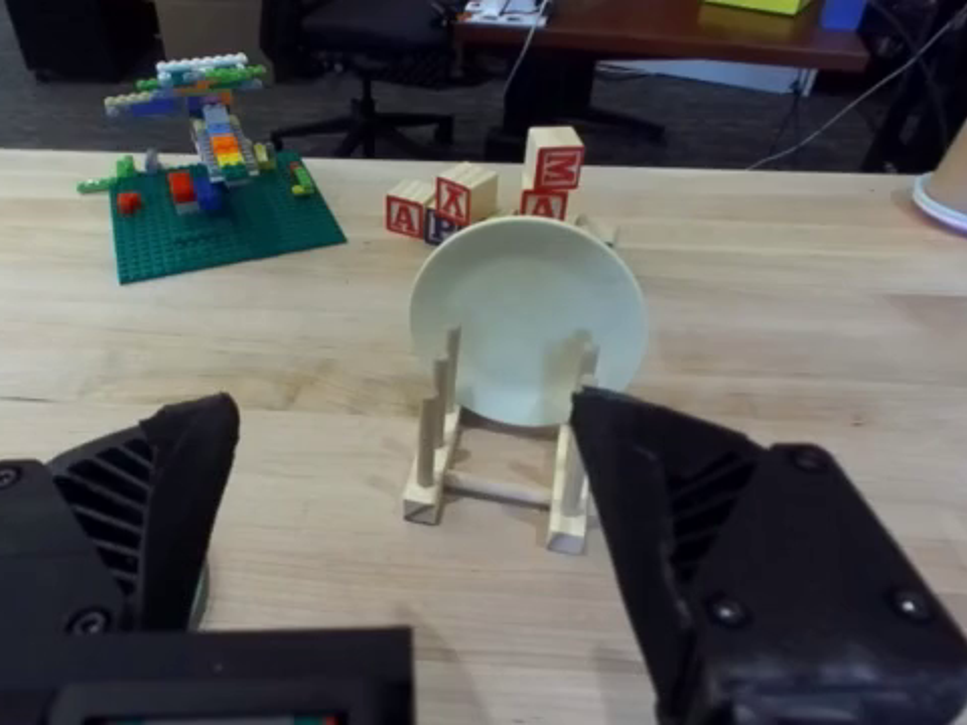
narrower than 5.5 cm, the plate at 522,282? no
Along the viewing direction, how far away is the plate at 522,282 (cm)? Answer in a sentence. The camera depth at the plate at 522,282 is 34.2 cm.
